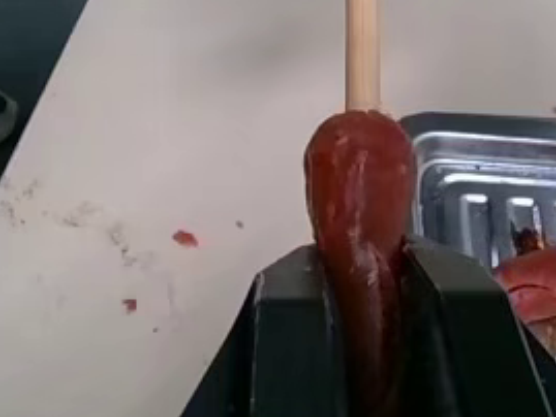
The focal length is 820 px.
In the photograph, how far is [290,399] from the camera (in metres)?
0.066

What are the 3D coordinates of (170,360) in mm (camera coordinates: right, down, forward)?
(-24, 34, 186)

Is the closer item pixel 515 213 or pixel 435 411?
pixel 435 411

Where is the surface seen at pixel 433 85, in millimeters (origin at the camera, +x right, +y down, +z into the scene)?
(44, -35, 231)

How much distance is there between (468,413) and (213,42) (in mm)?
187

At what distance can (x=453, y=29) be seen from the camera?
0.802 ft

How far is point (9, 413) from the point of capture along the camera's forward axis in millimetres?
176

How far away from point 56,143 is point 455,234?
4.13 inches

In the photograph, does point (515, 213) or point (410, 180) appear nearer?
point (410, 180)

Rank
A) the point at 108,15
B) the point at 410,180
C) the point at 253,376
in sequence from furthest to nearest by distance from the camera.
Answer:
the point at 108,15
the point at 410,180
the point at 253,376

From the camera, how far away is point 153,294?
0.194 m

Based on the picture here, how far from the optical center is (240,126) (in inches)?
8.66

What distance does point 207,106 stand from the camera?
0.224 meters

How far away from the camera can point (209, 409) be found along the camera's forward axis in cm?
7.2

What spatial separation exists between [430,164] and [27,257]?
0.336ft

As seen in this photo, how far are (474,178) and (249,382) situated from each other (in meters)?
0.152

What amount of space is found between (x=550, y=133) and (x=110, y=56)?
0.404 feet

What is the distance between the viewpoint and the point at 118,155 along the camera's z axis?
0.214m

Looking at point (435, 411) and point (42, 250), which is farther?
point (42, 250)

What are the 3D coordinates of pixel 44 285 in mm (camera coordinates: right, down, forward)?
(-54, 18, 193)

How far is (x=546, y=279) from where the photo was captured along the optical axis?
0.180m

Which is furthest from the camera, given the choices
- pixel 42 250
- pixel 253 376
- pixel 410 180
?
pixel 42 250

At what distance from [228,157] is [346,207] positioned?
0.127 m
